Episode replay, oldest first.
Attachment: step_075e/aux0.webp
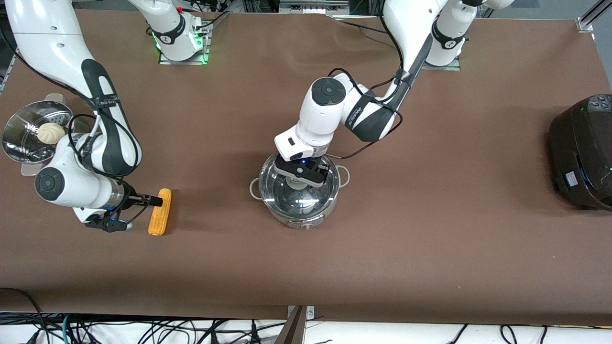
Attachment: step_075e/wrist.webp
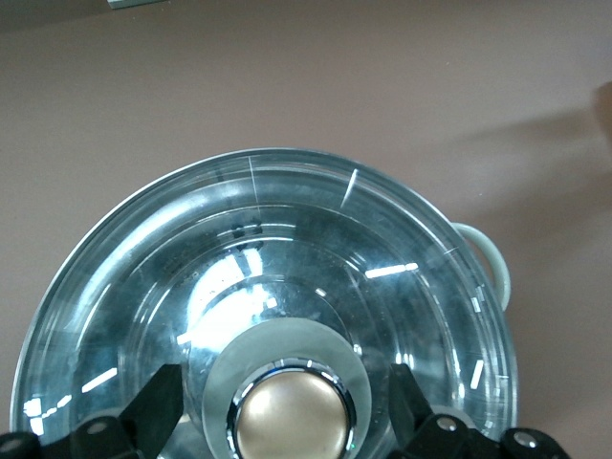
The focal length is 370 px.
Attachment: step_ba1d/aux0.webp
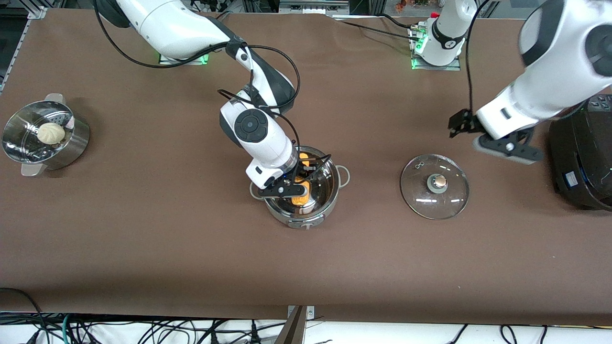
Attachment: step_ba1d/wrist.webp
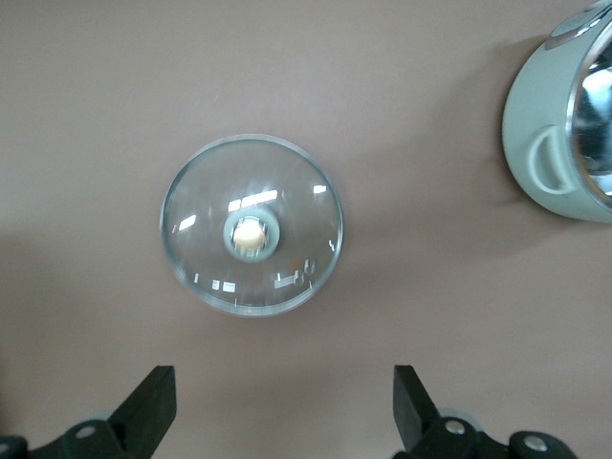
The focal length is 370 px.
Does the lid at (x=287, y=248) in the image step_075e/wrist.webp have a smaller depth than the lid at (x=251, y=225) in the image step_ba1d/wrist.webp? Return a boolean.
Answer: true
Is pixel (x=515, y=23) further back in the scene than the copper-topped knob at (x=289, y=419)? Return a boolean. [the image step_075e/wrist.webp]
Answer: true
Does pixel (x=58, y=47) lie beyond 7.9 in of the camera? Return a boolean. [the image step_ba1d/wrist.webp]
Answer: true
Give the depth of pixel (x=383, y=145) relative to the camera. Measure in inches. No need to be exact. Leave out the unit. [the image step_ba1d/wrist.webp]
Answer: 19
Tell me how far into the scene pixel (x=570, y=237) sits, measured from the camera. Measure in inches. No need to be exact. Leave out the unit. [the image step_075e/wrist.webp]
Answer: 15
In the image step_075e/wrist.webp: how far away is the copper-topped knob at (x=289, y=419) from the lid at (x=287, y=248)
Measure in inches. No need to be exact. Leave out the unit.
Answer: 4
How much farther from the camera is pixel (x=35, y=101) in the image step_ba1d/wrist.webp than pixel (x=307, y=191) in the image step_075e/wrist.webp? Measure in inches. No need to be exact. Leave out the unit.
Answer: 10
